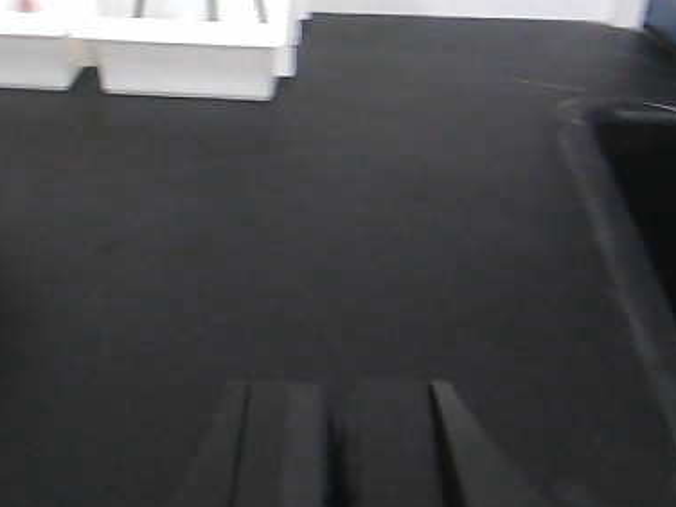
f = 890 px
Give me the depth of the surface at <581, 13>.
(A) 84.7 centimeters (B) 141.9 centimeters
A
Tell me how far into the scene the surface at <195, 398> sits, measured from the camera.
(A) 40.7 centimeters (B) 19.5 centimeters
A
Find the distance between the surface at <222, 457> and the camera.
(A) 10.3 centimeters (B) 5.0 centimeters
A
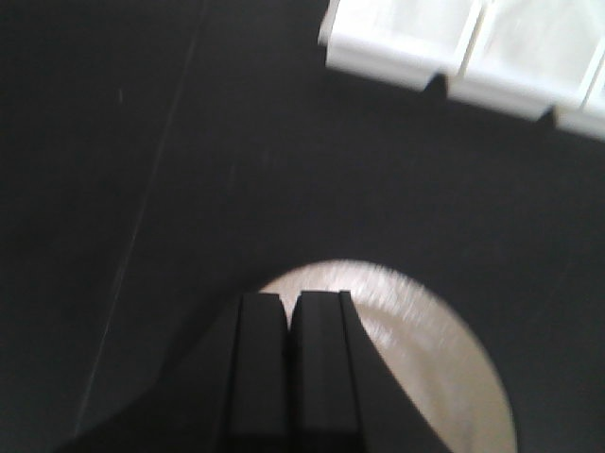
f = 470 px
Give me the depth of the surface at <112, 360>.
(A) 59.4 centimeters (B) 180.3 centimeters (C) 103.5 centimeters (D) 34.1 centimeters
D
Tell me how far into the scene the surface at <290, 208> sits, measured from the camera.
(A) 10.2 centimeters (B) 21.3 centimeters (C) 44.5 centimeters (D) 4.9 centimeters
C
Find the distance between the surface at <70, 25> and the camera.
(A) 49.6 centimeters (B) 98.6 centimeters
A
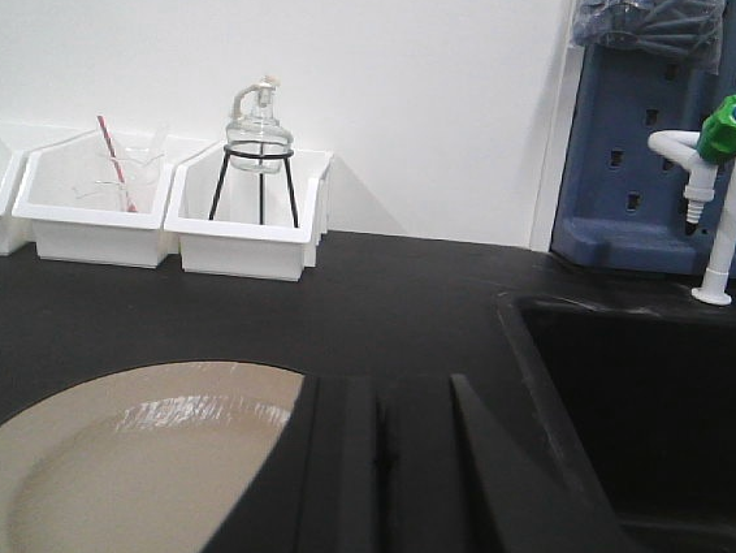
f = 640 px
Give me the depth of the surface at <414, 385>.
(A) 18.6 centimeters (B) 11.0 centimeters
B
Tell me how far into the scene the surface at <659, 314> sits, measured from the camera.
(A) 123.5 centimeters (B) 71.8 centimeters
B
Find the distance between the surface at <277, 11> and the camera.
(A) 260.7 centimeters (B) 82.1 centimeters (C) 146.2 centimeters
B
